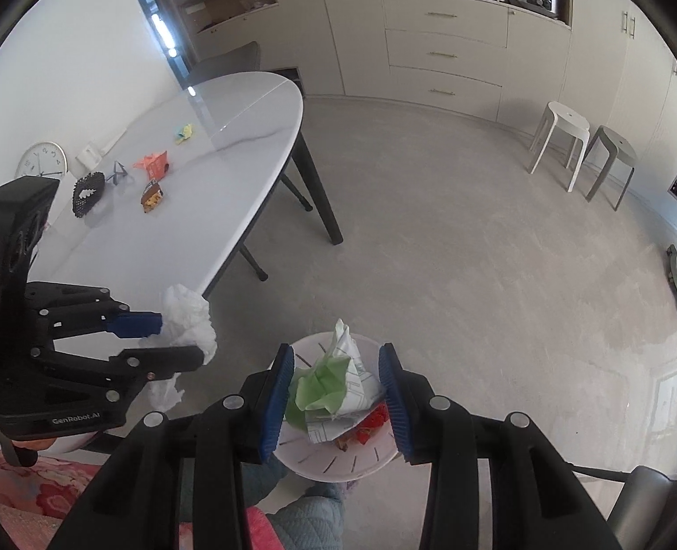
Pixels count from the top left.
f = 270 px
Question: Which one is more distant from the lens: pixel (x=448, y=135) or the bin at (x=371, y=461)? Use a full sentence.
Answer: Out of pixel (x=448, y=135) and the bin at (x=371, y=461), the one further from the camera is pixel (x=448, y=135).

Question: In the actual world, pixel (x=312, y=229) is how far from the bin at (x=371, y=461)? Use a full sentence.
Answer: The segment joining pixel (x=312, y=229) and the bin at (x=371, y=461) has a length of 104 centimeters.

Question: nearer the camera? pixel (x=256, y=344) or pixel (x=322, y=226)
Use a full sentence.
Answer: Looking at pixel (x=256, y=344) and pixel (x=322, y=226), the camera sits closer to pixel (x=256, y=344).

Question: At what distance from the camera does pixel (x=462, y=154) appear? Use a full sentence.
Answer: The distance between the lens and pixel (x=462, y=154) is 139 centimeters.

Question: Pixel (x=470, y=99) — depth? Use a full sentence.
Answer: The distance between the lens and pixel (x=470, y=99) is 144 centimeters.

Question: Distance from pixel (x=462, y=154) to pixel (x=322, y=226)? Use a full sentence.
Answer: The 3D distance between pixel (x=322, y=226) and pixel (x=462, y=154) comes to 95 centimeters.

